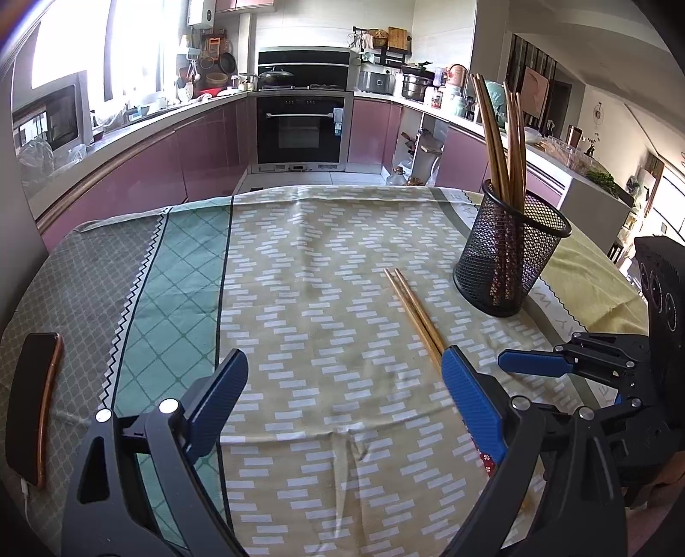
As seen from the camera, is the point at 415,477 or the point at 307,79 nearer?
the point at 415,477

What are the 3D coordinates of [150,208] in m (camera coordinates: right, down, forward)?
(-0.603, -0.217, 0.635)

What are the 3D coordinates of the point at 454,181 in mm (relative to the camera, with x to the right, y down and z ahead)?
(563, -494, 1207)

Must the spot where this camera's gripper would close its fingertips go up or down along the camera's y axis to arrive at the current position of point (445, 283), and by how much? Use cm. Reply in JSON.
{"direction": "up", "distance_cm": 3.0}

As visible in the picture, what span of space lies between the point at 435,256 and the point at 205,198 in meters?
1.26

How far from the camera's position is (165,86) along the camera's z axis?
1.29m

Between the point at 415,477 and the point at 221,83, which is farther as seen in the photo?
the point at 221,83

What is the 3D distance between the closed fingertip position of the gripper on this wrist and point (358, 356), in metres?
0.05

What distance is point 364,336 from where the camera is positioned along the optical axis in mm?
184

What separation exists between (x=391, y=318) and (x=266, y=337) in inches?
3.71

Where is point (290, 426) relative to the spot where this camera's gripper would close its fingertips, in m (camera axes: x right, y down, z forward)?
(-0.030, 0.049, 0.000)

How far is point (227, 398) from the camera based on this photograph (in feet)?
0.28

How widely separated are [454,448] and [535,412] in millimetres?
87

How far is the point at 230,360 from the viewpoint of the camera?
0.10m

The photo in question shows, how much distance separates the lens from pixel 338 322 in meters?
0.19

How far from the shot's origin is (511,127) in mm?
189

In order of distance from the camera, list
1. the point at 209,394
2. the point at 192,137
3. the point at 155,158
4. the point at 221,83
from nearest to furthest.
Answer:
the point at 209,394 → the point at 155,158 → the point at 192,137 → the point at 221,83

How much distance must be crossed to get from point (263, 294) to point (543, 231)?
0.22 meters

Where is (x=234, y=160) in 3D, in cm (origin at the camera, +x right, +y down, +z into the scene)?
(-78.7, -84.4, 164.9)

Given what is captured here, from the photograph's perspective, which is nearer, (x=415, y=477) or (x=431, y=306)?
(x=415, y=477)

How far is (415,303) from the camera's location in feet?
0.69

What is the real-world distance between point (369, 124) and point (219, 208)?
222.3 centimetres

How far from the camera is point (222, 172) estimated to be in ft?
4.66

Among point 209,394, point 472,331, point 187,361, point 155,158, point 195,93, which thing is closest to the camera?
point 209,394

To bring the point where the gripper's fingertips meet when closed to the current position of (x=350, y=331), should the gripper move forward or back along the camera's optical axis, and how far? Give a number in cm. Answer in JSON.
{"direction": "forward", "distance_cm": 5.5}

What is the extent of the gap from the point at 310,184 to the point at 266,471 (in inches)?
85.97

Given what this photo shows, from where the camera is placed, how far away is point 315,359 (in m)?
0.17
